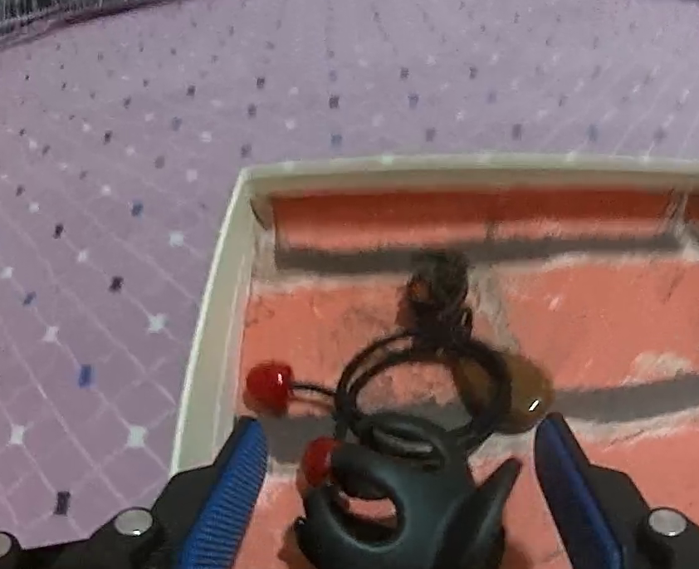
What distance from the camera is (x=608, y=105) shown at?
32.2 cm

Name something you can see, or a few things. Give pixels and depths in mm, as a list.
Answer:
- purple bed [22, 206]: 274 mm
- tray [210, 340]: 153 mm
- dark carved pendant [403, 522]: 102 mm

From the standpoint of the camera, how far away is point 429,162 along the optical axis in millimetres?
210

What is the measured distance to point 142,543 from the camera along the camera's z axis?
0.070m

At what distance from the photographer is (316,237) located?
0.223m

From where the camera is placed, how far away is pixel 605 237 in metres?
0.217

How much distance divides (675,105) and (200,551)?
1.389ft

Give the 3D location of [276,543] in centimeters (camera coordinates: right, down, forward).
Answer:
(-2.2, 7.3, 13.1)

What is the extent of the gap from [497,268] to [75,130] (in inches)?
12.87

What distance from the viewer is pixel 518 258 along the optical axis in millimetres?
210

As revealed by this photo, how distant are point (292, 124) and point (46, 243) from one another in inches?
6.46

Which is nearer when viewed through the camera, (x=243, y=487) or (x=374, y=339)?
(x=243, y=487)

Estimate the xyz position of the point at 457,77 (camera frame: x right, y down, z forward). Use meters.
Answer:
(0.079, -0.157, 0.358)

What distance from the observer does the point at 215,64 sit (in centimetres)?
41.3

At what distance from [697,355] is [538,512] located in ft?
0.318

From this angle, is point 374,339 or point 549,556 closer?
point 549,556

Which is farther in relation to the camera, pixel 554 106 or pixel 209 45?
pixel 209 45

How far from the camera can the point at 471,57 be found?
0.392 metres
